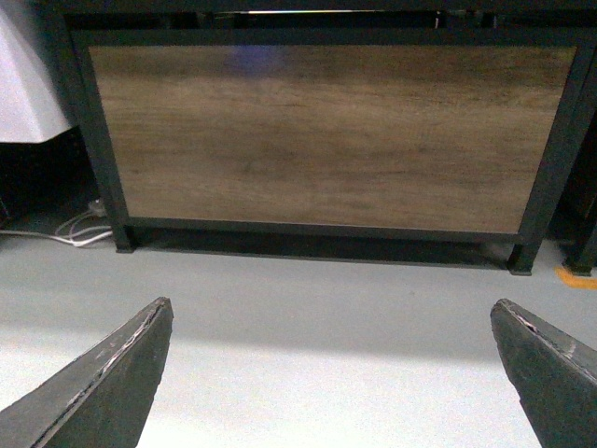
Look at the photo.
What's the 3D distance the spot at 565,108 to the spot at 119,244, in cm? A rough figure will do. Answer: approximately 110 cm
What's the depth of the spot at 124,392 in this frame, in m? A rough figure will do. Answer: approximately 0.08 m
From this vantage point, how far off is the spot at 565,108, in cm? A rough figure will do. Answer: approximately 72 cm
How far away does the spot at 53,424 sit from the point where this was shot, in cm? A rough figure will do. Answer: approximately 6 cm
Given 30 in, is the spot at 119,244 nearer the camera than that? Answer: no
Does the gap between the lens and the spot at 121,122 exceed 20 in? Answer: yes
